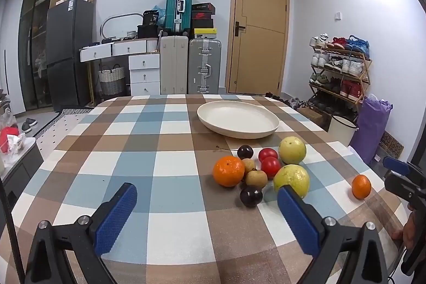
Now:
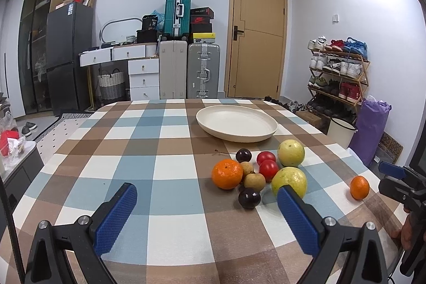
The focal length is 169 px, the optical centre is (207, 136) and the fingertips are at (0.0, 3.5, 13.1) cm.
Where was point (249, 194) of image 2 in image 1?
[251, 192]
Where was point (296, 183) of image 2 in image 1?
[299, 181]
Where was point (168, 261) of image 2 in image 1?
[168, 260]
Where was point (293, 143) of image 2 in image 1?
[294, 140]
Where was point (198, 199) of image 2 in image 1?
[199, 196]
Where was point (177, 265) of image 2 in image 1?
[177, 264]
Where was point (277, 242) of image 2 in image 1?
[278, 241]
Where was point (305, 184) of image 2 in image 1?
[308, 182]
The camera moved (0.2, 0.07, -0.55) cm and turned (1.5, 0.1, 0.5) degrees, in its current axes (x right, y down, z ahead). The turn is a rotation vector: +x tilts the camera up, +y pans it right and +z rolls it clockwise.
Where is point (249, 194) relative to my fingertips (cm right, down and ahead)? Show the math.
In image 1: (251, 192)
Lens distortion: small
Corrected for the turn = (251, 192) rotated by (-1.5, -0.1, -0.5) degrees = (252, 197)
Shift in x = 252 − 249 = 3 px, too small to triangulate
Depth by eye ≈ 23.7 cm
Right of the camera ≈ 6.4 cm
Down from the camera ≈ 8.8 cm
Offset = (right, down, depth) − fingertips = (6.4, 8.8, 23.7) − (0.0, 3.5, 13.1) = (6.4, 5.3, 10.6) cm
Between the fingers? no
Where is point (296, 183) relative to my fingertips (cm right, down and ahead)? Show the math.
In image 1: (299, 181)
Lens distortion: too large to triangulate
Depth by eye ≈ 22.1 cm
Right of the camera ≈ 13.5 cm
Down from the camera ≈ 7.0 cm
Offset = (right, down, depth) − fingertips = (13.5, 7.0, 22.1) − (0.0, 3.5, 13.1) = (13.5, 3.5, 9.0) cm
Between the fingers? no
